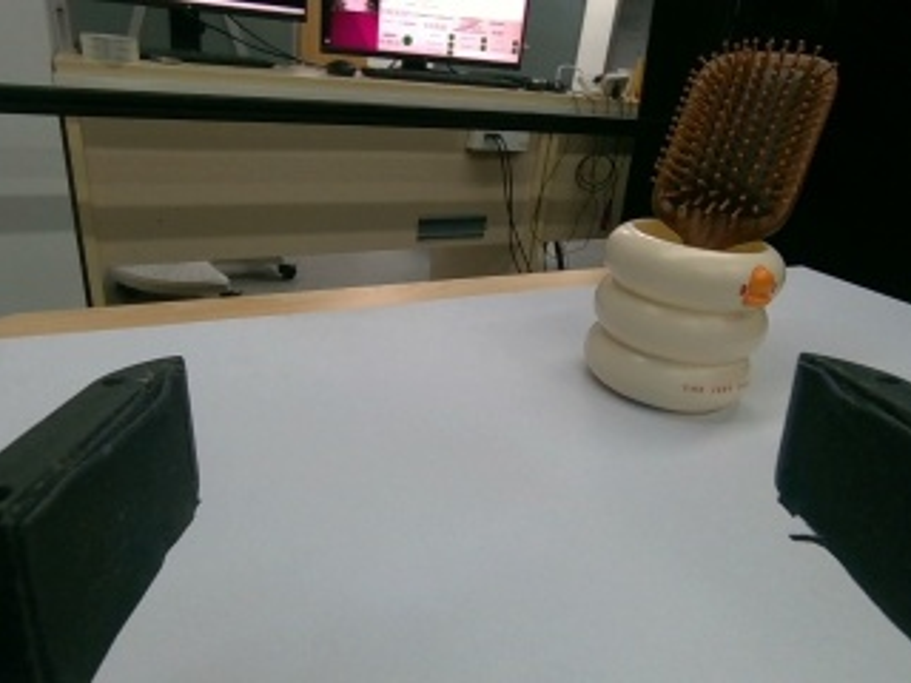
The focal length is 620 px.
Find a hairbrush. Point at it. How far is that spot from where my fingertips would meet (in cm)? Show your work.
Where the fingertips would meet: pixel (472, 382), depth ≈ 11.4 cm
Hairbrush: pixel (747, 123), depth ≈ 36.8 cm
Forward = object depth − fingertip depth = 36.8 − 11.4 = 25.4 cm
Right of the fingertips ≈ 18.7 cm
Down from the fingertips ≈ -13.8 cm
Total distance = √(forward² + right² + down²) = √(25.4² + 18.7² + (-13.8)²) = 34.4 cm
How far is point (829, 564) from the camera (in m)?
0.26
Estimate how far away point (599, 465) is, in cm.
31.7
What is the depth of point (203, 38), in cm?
176.4
